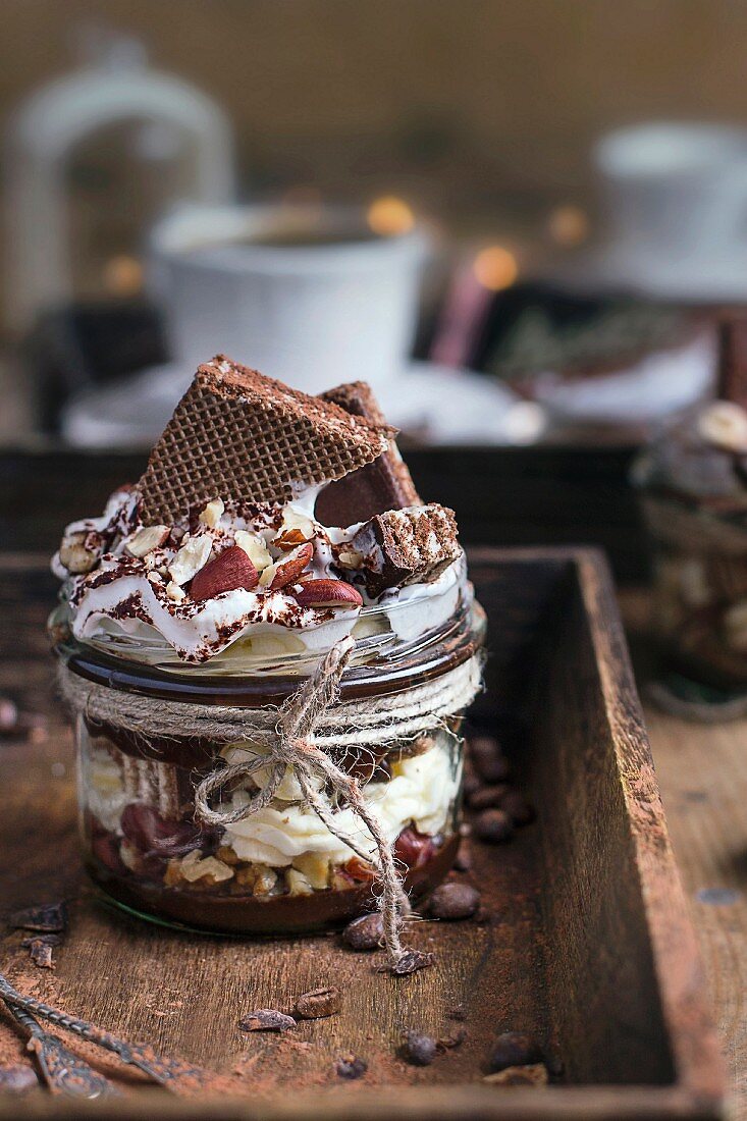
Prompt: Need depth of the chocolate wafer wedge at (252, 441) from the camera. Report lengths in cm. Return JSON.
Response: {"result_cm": 41.2}

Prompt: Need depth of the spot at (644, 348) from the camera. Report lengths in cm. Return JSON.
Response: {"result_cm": 79.8}

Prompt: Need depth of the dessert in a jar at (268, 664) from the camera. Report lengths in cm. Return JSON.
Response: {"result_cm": 39.7}

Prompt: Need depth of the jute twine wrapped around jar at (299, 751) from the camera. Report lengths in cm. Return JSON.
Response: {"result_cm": 39.2}

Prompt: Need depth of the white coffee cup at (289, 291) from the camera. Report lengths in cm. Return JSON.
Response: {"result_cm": 64.8}

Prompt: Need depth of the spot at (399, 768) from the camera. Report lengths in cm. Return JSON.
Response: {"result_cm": 41.5}

